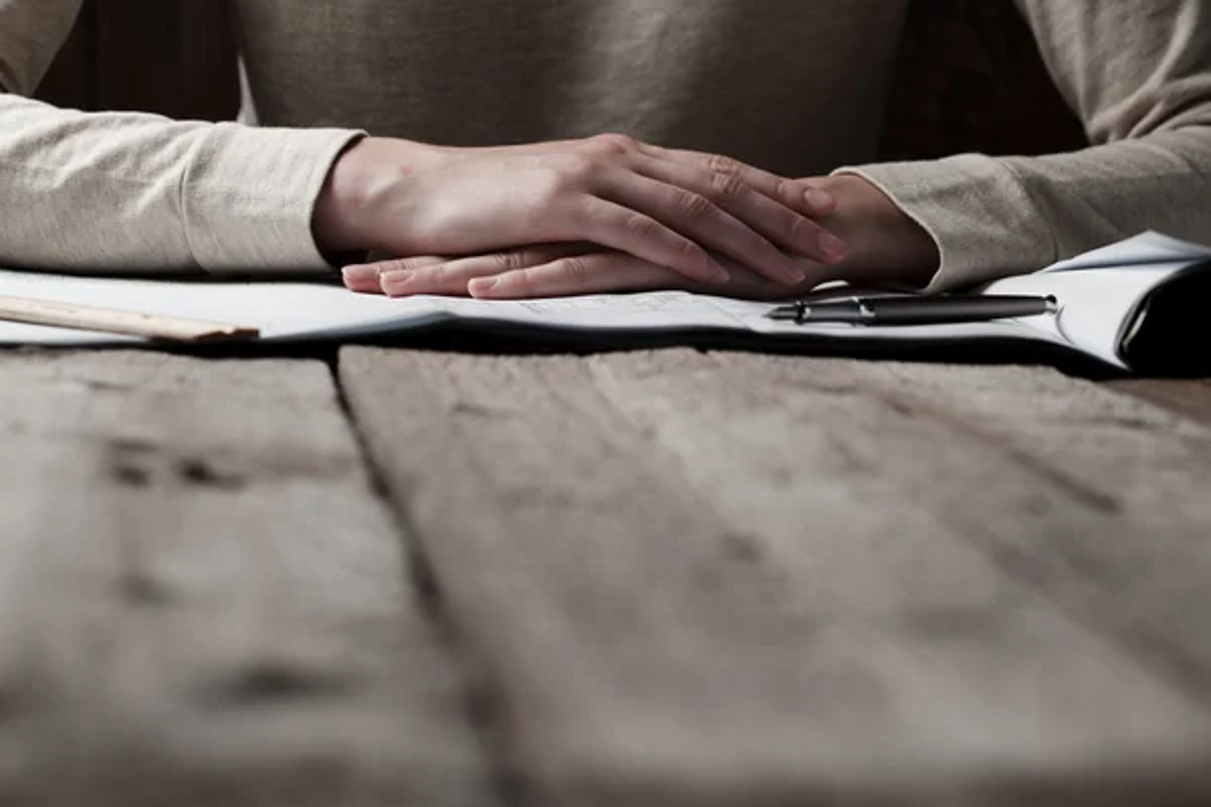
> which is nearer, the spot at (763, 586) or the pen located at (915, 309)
That would be the spot at (763, 586).
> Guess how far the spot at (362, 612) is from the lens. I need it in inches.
Maybe 21.9 in.
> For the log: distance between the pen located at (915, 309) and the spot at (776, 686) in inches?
Looks like 13.9 in.
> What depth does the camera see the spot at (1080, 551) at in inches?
Estimated at 23.7 in.
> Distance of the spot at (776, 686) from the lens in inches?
The camera is 20.9 in from the spot at (776, 686).
